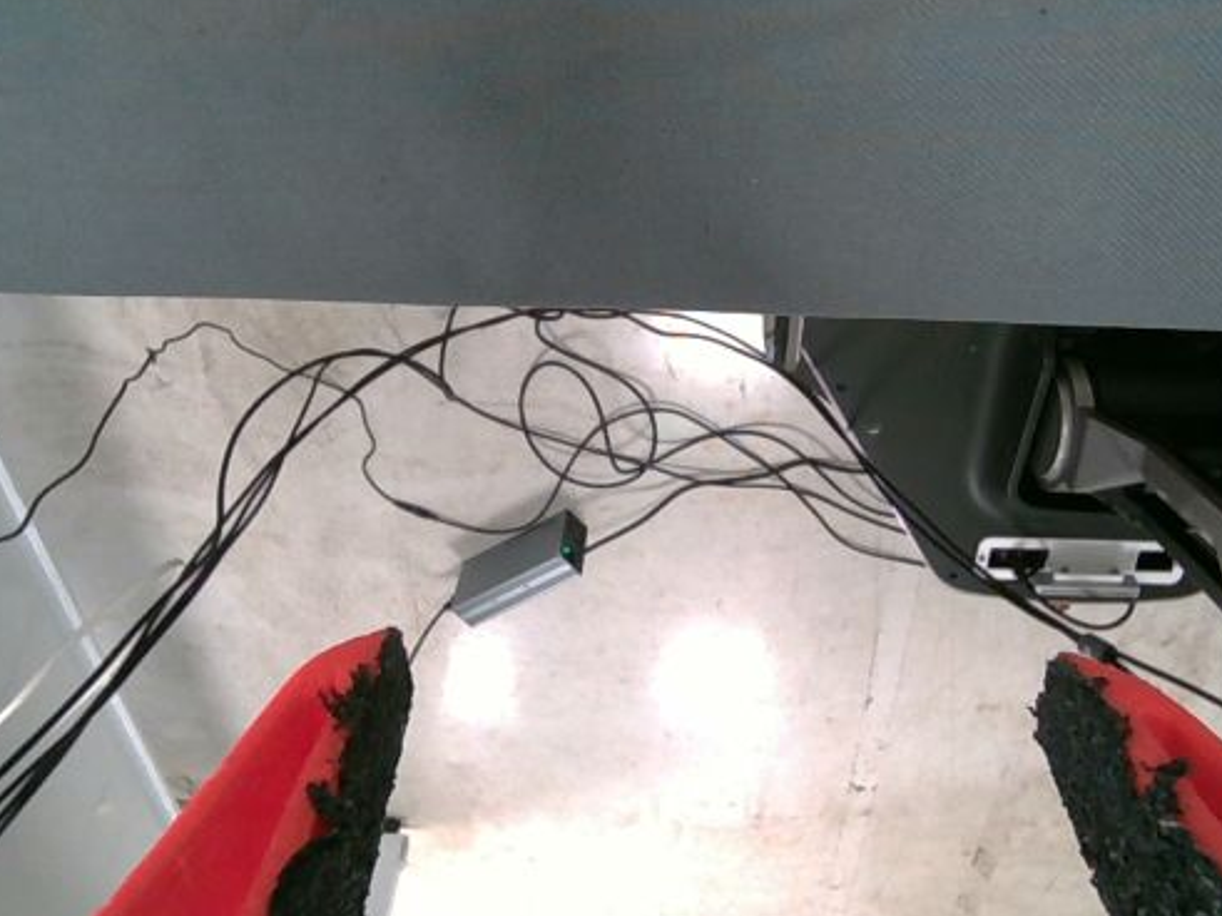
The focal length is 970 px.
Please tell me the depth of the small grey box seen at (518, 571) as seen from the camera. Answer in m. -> 1.373
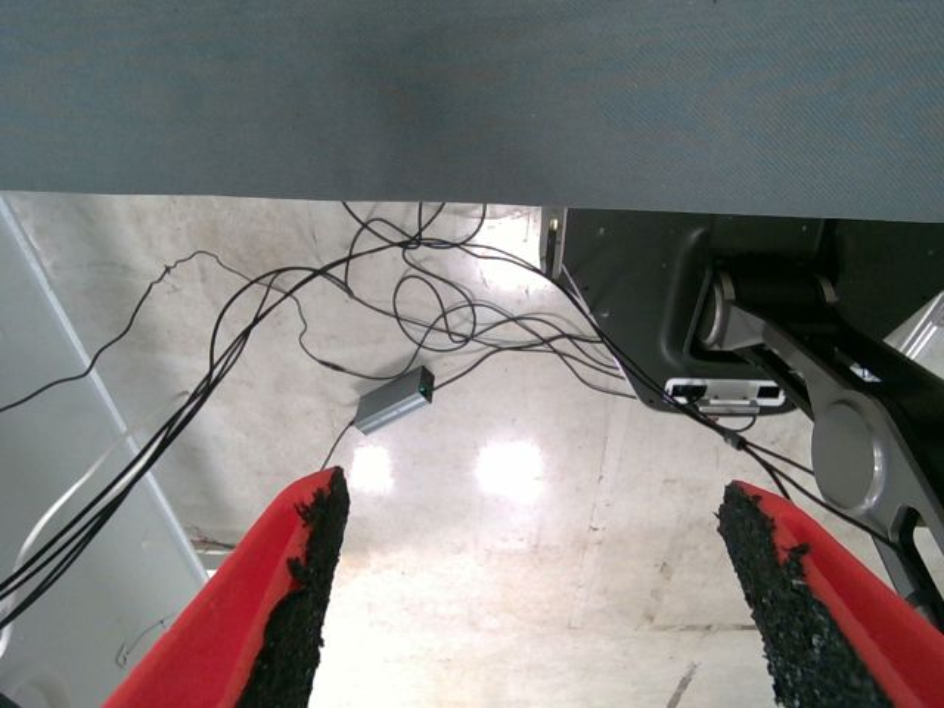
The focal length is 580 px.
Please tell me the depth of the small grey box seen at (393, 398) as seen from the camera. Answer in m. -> 1.370
